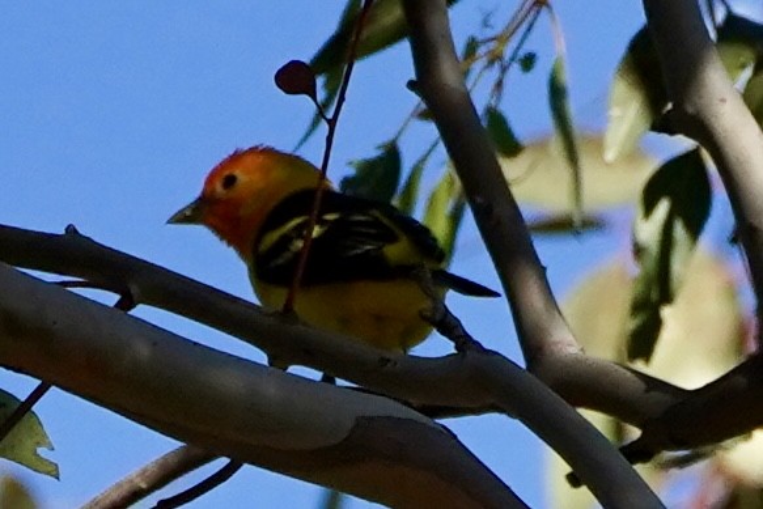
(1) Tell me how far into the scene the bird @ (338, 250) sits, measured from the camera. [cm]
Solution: About 126.3 centimeters.
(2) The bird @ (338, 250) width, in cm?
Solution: roughly 6.1 centimeters
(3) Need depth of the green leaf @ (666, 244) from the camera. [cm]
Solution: The green leaf @ (666, 244) sits about 106.5 centimeters away.
